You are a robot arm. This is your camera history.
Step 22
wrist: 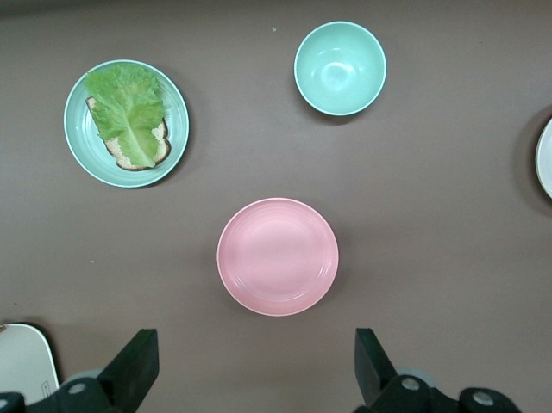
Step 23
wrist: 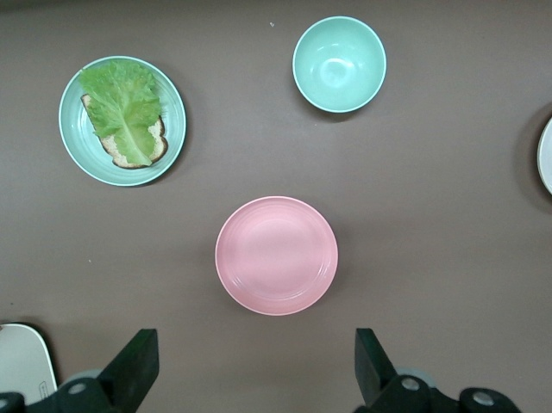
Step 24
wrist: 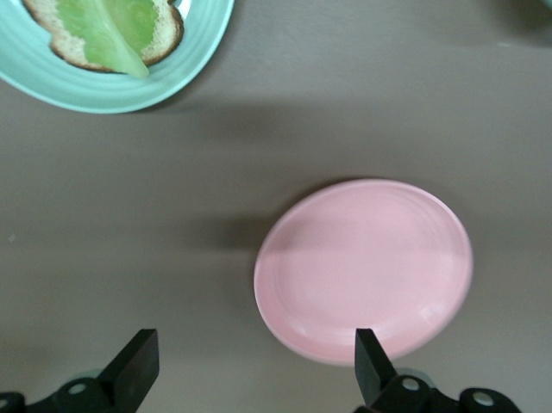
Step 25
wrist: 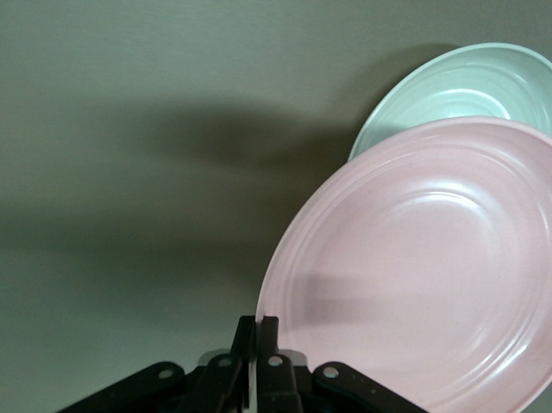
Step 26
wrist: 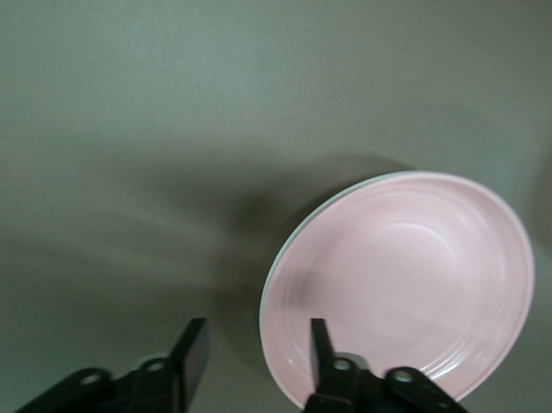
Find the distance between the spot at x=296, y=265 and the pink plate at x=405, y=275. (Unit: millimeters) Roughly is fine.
86mm

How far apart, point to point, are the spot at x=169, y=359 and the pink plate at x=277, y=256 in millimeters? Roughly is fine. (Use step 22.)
269mm

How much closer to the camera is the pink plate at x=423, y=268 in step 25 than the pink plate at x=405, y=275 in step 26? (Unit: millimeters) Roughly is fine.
76mm

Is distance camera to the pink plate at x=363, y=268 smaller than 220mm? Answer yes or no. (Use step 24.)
no

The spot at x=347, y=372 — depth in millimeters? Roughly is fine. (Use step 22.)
585mm

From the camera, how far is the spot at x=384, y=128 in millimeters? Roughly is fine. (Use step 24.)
276mm

